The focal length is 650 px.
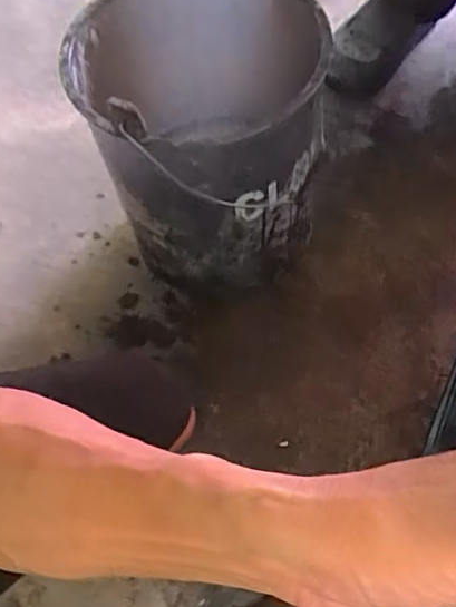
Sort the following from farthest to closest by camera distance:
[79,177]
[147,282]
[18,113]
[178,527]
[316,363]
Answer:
1. [18,113]
2. [79,177]
3. [147,282]
4. [316,363]
5. [178,527]

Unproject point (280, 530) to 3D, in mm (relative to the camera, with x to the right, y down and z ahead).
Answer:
(19, 84, 230)

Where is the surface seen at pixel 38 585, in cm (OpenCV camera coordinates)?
(-22.6, 33.6, 75.0)

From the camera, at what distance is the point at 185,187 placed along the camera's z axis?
2.429ft

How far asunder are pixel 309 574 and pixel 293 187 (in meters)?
0.649

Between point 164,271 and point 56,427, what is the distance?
2.059 feet

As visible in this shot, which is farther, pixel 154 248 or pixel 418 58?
pixel 418 58

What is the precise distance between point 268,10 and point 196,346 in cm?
43.3

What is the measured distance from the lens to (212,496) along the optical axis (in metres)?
0.258

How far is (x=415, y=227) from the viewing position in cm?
99.6

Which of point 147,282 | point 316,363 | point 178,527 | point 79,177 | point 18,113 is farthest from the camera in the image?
point 18,113

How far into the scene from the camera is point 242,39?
924 millimetres

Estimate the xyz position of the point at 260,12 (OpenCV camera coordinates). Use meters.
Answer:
(0.043, -0.358, 0.880)

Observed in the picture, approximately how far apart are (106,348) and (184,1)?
0.466 meters

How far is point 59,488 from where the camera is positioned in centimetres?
30.2

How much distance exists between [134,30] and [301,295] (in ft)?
1.384

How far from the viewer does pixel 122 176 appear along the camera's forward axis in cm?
80.7

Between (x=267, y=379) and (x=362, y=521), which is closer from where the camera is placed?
(x=362, y=521)

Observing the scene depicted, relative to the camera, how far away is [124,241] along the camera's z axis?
104.3cm

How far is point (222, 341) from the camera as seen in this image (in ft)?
2.968

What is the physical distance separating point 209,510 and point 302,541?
0.046 meters

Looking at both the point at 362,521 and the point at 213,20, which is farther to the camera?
the point at 213,20

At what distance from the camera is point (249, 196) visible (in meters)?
0.777
